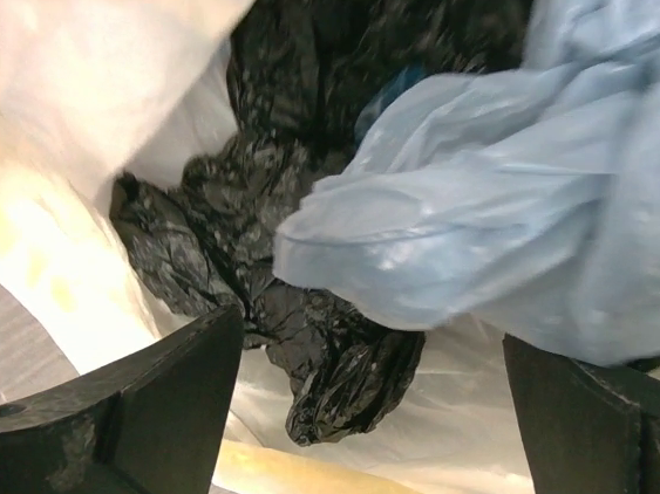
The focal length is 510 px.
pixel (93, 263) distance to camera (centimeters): 21
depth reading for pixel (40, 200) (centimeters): 16
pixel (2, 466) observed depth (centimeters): 6
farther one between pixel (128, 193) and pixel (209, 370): pixel (128, 193)
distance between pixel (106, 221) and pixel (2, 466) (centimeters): 14
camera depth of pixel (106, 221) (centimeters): 19
